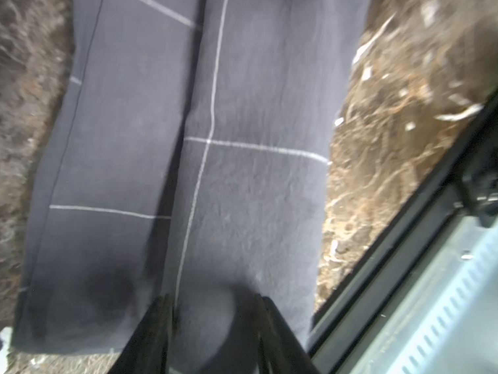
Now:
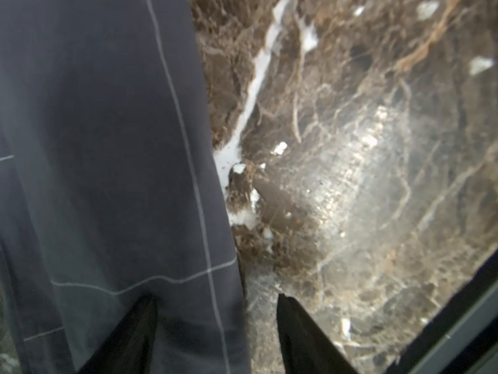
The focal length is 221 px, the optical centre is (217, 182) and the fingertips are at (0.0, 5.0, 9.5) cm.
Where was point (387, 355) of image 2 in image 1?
[346, 268]
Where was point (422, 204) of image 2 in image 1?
[380, 181]
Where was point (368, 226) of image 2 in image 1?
[360, 184]
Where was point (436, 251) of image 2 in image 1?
[379, 208]
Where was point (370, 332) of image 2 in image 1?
[343, 252]
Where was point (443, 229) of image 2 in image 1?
[383, 197]
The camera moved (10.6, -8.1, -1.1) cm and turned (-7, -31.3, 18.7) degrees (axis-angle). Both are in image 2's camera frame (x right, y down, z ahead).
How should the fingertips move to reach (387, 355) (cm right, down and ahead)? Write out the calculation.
Same point in image 1: (346, 268)
Lens distortion: small
Corrected for the turn = (346, 268) rotated by (7, 31.3, -18.7) degrees = (654, 185)
Disparity in x = 654 - 387 = 267 px
Pixels from centre = 654 - 217 = 437 px
Depth = (focal length * move right - pixels from centre * move ahead) / disparity = (221 * 10.6 - 437 * (-1.1)) / 267 = (2342.6 - (-480.7)) / 267 = 2823.3 / 267 = 10.6 cm
Right of the camera ≈ 8.2 cm
Down from the camera ≈ 7.8 cm
Offset = (right, down, depth) - fingertips = (8.2, 7.8, 10.6) - (0.0, 5.0, 9.5) = (8.2, 2.8, 1.1) cm
Between the fingers? no
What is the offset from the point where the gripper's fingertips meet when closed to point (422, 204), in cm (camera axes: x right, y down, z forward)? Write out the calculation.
Same point in image 1: (380, 181)
Lens distortion: small
Corrected for the turn = (380, 181) rotated by (7, 31.3, -18.7) degrees = (738, -13)
Disparity in x = 738 - 422 = 316 px
Pixels from centre = 738 - 217 = 521 px
Depth = (focal length * move right - pixels from centre * move ahead) / disparity = (221 * 10.6 - 521 * (-1.1)) / 316 = (2342.6 - (-573.1)) / 316 = 2915.7 / 316 = 9.2 cm
Right of the camera = (x - centre x) * depth / focal length = (422 - 217) * 9.2 / 221 = 8.5 cm
Down from the camera = (y - centre y) * depth / focal length = (204 - 182) * 9.2 / 221 = 0.9 cm
Offset = (right, down, depth) - fingertips = (8.5, 0.9, 9.2) - (0.0, 5.0, 9.5) = (8.5, -4.1, -0.3) cm
Between the fingers? no
